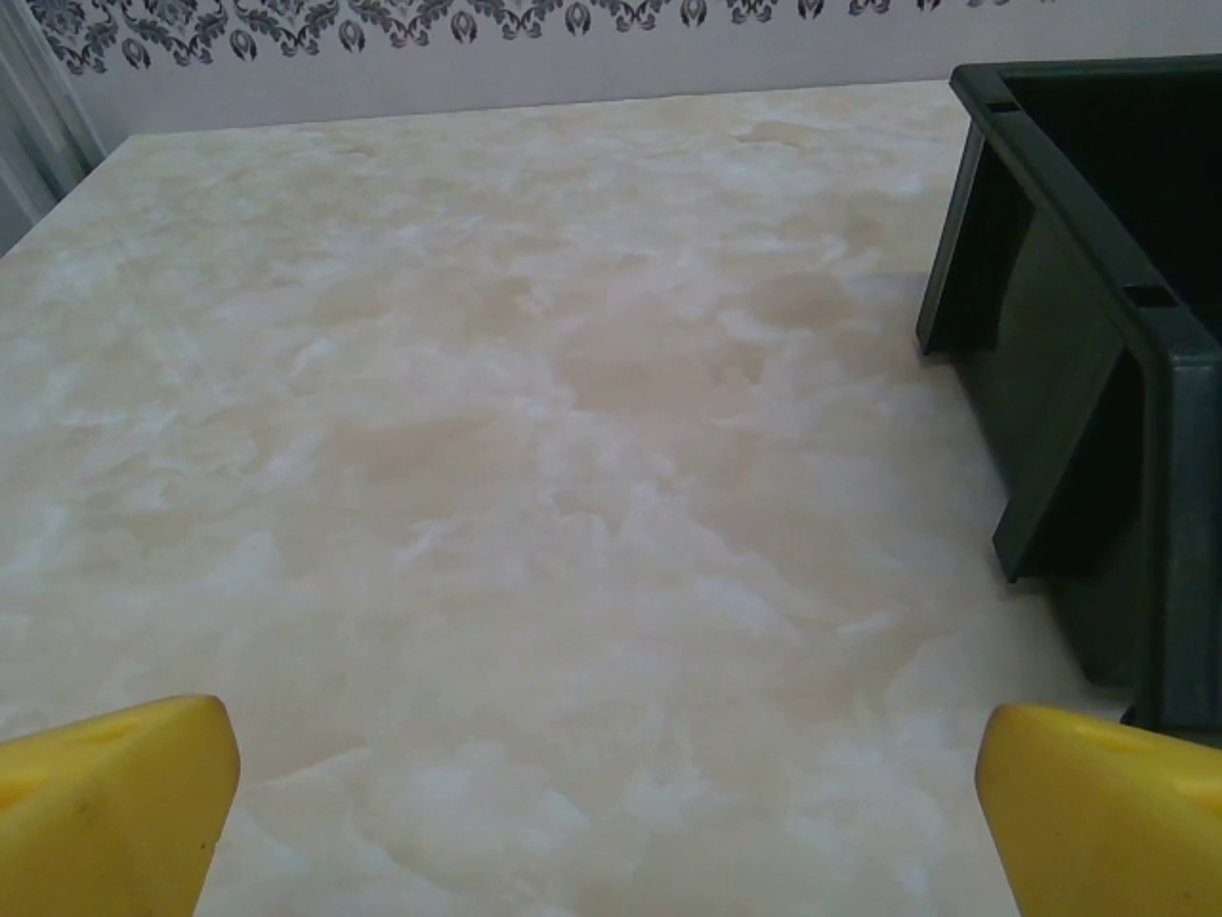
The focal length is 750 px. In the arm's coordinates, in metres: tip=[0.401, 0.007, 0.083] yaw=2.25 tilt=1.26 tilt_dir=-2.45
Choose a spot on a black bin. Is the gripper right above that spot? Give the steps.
Black bin: pixel (1127, 325)
Spot straight below the gripper: (618, 908)
Offset right in the image ≈ 0.091 m
Offset up in the image ≈ 0.067 m
Image right, in the arm's axes = (cos(yaw), sin(yaw)) = (cos(2.25), sin(2.25)) = (-0.628, 0.778)
Image up, in the arm's axes = (-sin(yaw), cos(yaw)) = (-0.778, -0.628)
Move = offset right · image right + offset up · image up = 0.091 · (-0.628, 0.778) + 0.067 · (-0.778, -0.628) = (-0.109, 0.029) m
New position = tip + move = (0.401, 0.007) + (-0.109, 0.029) = (0.292, 0.036) m
Distance to move = √((-0.109)² + 0.029²) = 0.113 m
Lined up (within 0.02 m)? 0.113 ≥ 0.02, so no
